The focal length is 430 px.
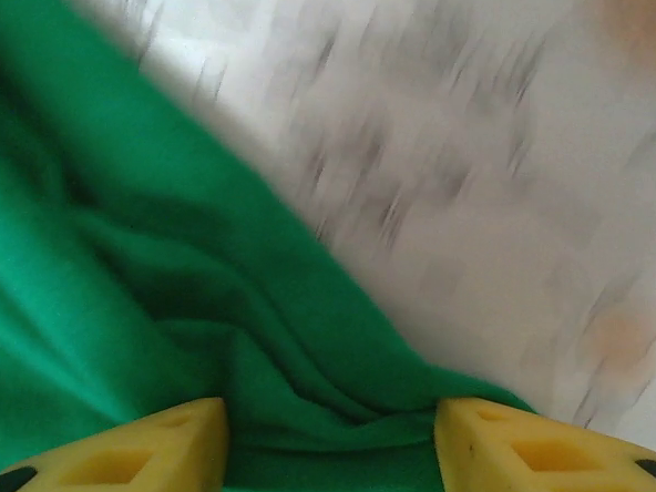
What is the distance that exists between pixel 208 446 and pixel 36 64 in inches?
3.21

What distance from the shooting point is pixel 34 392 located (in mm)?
100

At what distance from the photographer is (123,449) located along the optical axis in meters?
0.070

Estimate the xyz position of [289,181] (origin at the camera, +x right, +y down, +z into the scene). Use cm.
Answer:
(-0.8, -1.3, 8.9)

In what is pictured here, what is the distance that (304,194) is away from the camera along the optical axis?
0.294 feet

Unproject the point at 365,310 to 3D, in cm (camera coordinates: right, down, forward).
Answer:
(0.8, 1.3, 8.8)

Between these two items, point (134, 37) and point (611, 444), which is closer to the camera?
point (611, 444)

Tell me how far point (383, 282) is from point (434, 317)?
0.042 ft

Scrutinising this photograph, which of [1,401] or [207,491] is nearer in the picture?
[207,491]

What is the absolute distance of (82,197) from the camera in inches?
3.55

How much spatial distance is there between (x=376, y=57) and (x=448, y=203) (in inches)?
1.20

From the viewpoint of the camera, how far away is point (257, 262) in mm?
89

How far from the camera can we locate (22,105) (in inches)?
3.45

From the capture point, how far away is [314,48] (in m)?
0.082

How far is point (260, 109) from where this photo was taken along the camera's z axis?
0.286 ft

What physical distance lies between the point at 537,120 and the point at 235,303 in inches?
2.65

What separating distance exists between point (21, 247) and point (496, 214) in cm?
9.3

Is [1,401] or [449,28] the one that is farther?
[1,401]

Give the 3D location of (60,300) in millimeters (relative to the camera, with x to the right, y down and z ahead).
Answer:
(-53, 11, 85)

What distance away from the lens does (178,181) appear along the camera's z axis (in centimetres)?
8.7

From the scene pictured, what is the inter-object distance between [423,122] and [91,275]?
72mm
